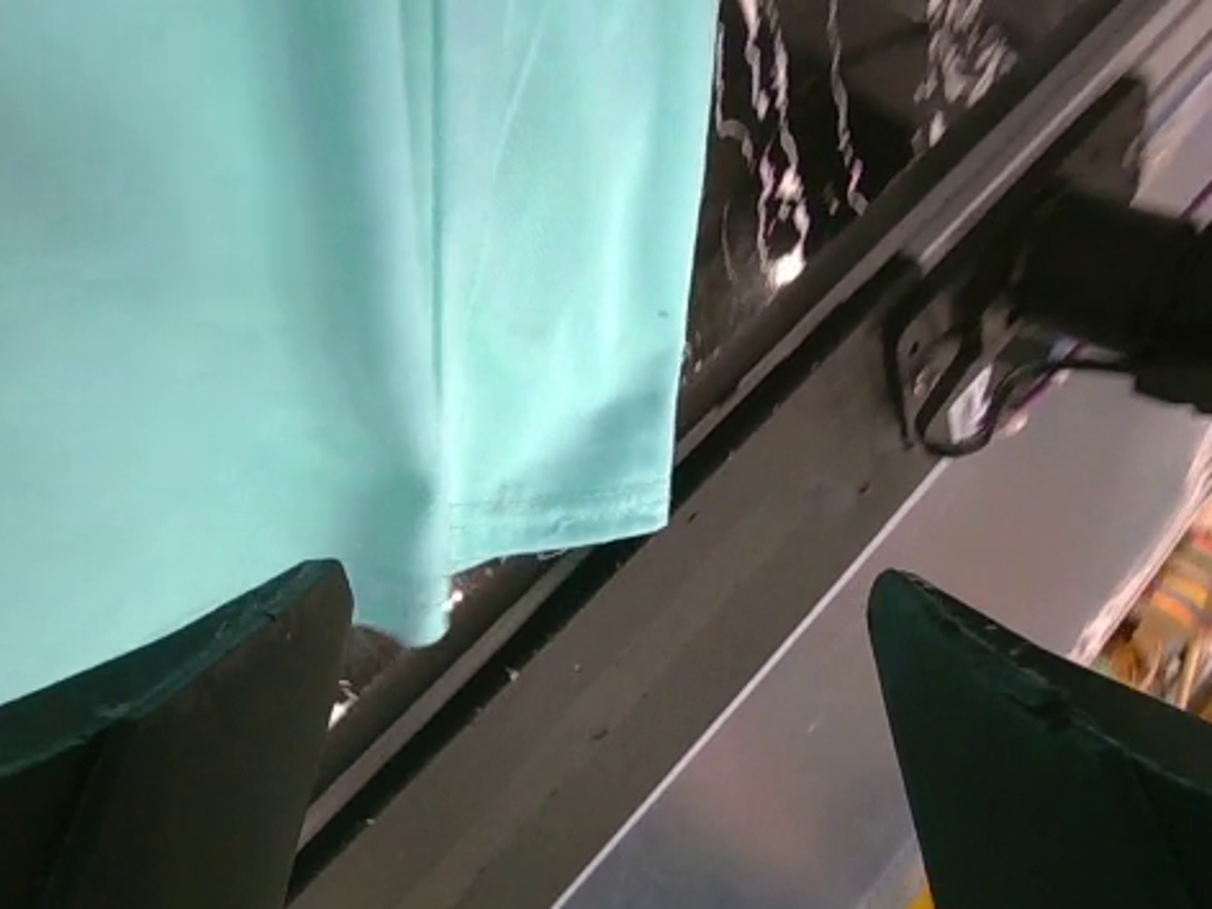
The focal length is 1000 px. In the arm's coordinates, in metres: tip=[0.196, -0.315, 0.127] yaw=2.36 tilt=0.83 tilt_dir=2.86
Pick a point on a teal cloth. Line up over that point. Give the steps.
Teal cloth: at (247, 168)
Going straight down, the gripper lands at: (273, 369)
Error right in the picture ≈ -0.001 m
Error up in the picture ≈ 0.044 m
Picture right, in the arm's axes = (cos(yaw), sin(yaw)) = (cos(2.36), sin(2.36)) = (-0.710, 0.704)
Picture up, in the arm's axes = (-sin(yaw), cos(yaw)) = (-0.704, -0.710)
Move = error right × picture right + error up × picture up = -0.001 × (-0.710, 0.704) + 0.044 × (-0.704, -0.710) = (-0.030, -0.032) m
Target = tip + move = (0.196, -0.315) + (-0.030, -0.032) = (0.166, -0.347) m
Length of the move = √((-0.030)² + (-0.032)²) = 0.044 m
Lined up to begin with (within 0.02 m)? 0.044 ≥ 0.02, so no
